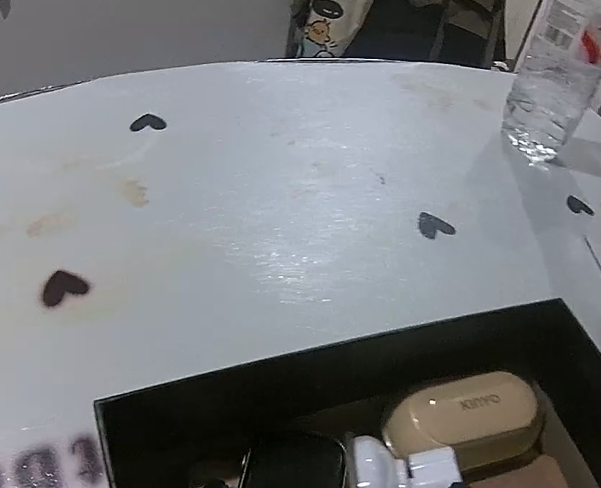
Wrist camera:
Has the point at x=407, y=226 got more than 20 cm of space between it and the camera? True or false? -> true
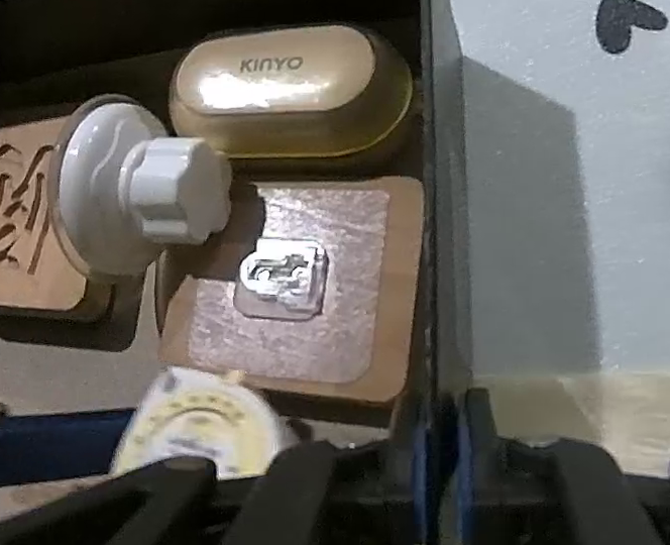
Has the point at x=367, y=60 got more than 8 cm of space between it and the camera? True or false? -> true
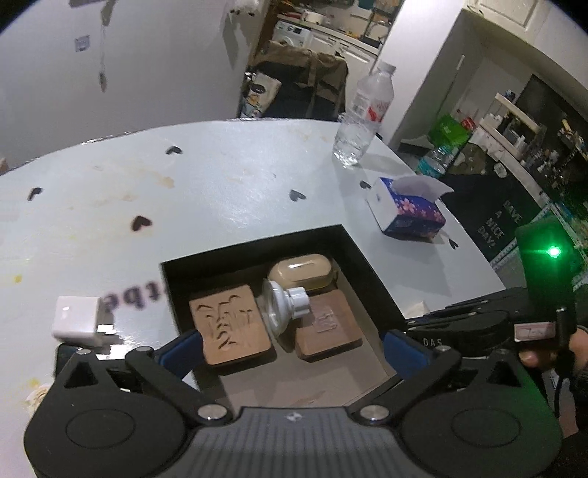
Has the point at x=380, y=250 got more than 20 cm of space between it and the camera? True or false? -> true
